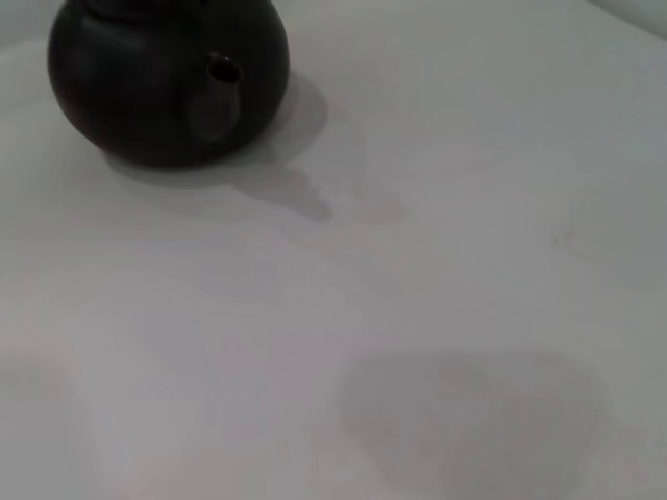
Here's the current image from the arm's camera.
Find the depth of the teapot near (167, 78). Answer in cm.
about 31.4 centimeters
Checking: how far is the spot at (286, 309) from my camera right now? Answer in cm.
about 29.8 centimeters
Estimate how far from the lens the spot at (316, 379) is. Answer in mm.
about 270 millimeters
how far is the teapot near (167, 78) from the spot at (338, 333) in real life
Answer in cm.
about 15.2 centimeters
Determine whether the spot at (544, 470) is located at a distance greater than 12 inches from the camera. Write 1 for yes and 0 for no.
0
